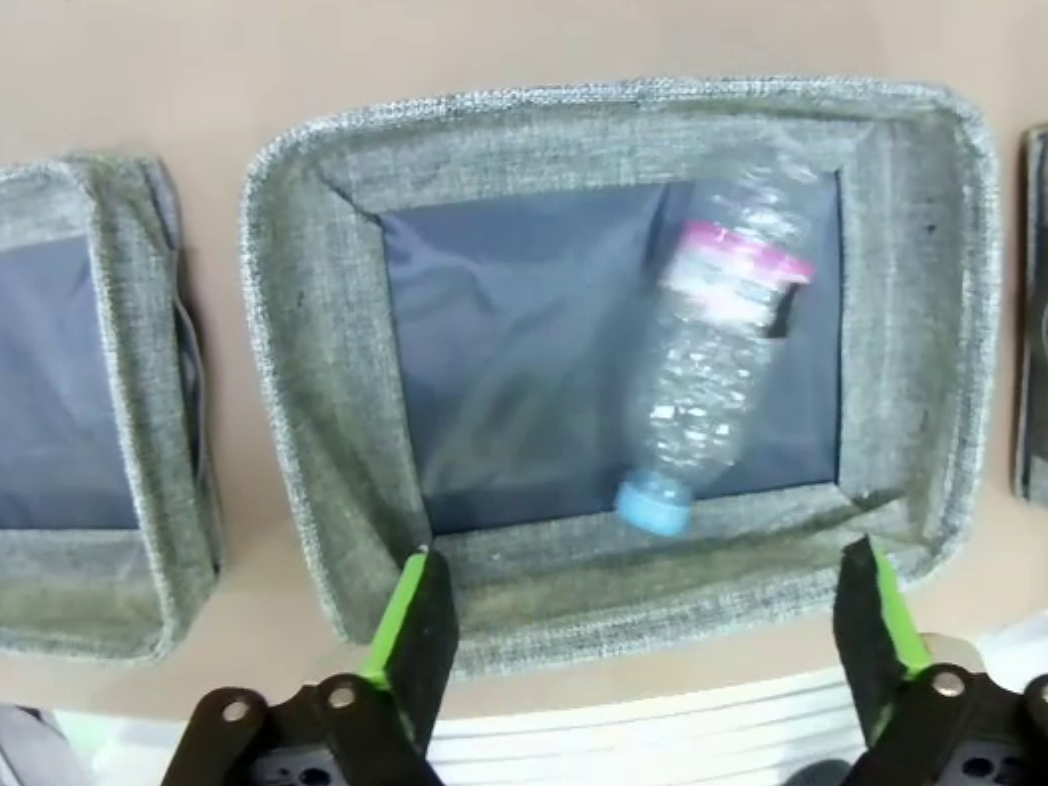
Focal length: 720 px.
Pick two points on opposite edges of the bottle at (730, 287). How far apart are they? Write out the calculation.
True size ≈ 19.4 cm
Edges: (640, 526), (787, 139)
Size in pixels = √((787 − 640)² + (526 − 139)²) = 414 px
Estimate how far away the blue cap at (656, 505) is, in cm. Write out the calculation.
True size ≈ 3.5 cm
Edges: (616, 497), (688, 512)
Size in pixels = √((688 − 616)² + (512 − 497)²) = 74 px
Distance = focal length × true size / size in pixels = 720 × 3.5 / 74 = 34.1 cm
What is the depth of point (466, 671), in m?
0.279
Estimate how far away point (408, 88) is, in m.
0.293
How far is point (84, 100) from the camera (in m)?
0.268
